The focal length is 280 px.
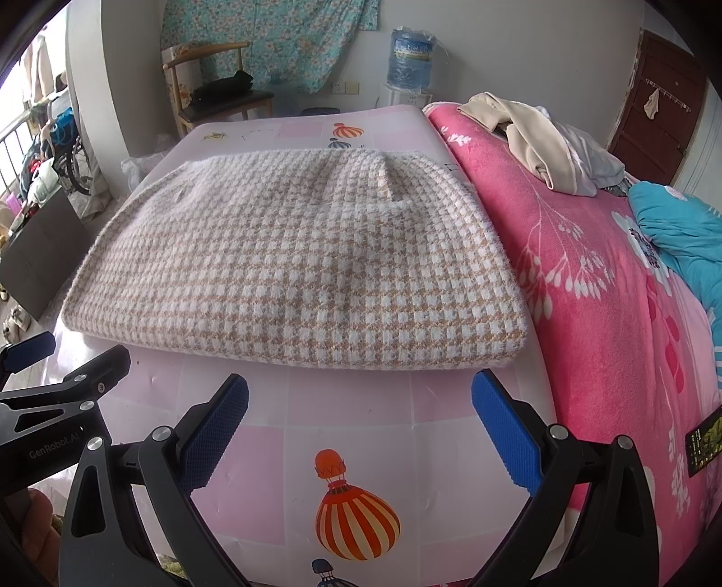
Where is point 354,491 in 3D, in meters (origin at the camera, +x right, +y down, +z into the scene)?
(-0.002, 0.138, 0.166)

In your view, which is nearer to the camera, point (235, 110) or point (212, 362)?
point (212, 362)

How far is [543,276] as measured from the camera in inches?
10.52

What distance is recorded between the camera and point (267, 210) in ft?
0.772

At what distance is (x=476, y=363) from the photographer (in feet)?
0.619

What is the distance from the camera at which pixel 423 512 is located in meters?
0.156

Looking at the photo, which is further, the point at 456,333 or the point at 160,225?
the point at 160,225

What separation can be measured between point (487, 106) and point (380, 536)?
0.745m

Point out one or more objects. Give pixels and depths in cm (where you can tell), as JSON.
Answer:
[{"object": "blue cloth", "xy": [681, 225]}, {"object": "beige-and-white houndstooth garment", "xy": [297, 267], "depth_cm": 20.3}, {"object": "pink patterned mat", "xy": [352, 406], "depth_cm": 20.5}, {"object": "pink floral blanket", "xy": [608, 316]}]

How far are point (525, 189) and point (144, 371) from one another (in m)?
0.535

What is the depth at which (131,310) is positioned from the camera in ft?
0.632

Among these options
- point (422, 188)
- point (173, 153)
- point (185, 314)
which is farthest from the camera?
point (173, 153)

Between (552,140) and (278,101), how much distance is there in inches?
63.84

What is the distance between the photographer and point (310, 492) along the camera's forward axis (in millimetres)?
163

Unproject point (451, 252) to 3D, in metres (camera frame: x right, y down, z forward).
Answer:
(0.082, -0.041, 0.232)

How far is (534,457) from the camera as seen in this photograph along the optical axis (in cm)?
5.7

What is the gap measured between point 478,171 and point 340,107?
1587mm

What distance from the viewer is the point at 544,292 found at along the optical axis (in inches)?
10.23
